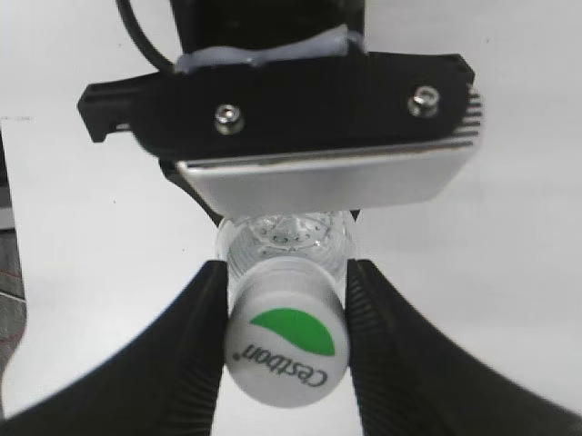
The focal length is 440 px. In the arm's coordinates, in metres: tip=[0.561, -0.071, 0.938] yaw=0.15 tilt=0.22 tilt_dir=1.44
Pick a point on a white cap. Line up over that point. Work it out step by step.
White cap: pixel (285, 344)
Spot straight below the gripper: (289, 294)
Error right in the picture ≈ -0.002 m
Error up in the picture ≈ -0.006 m
Picture right, in the arm's axes = (cos(yaw), sin(yaw)) = (cos(0.15), sin(0.15)) = (0.989, 0.149)
Picture up, in the arm's axes = (-sin(yaw), cos(yaw)) = (-0.149, 0.989)
Move = error right × picture right + error up × picture up = -0.002 × (0.989, 0.149) + (-0.006) × (-0.149, 0.989) = (-0.001, -0.006) m
New position = tip + move = (0.561, -0.071) + (-0.001, -0.006) = (0.560, -0.077) m
Length of the move = √((-0.001)² + (-0.006)²) = 0.006 m
Lined up already (within 0.02 m)? 0.006 < 0.02, so yes
